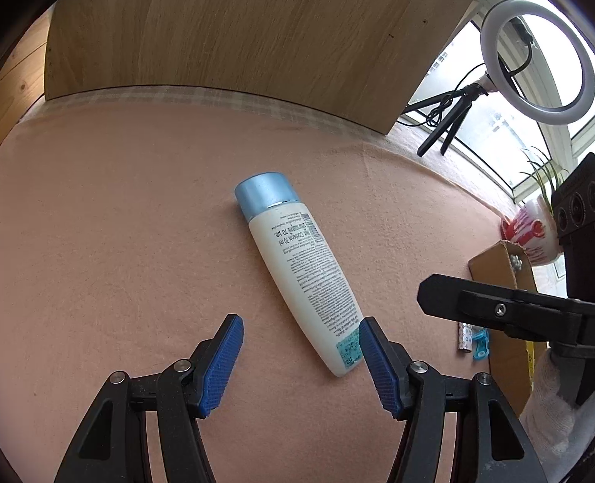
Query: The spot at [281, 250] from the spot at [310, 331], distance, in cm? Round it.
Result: The distance is about 5 centimetres.
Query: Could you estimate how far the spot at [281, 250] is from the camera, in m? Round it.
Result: The camera is 0.14 metres from the spot at [281, 250].
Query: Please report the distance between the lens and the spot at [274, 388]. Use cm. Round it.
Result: Its depth is about 12 centimetres.
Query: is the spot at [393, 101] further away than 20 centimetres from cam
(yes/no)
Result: yes
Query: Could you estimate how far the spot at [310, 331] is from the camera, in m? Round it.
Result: Its depth is about 0.13 metres.
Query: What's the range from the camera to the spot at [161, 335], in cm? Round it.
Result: About 11 centimetres from the camera.
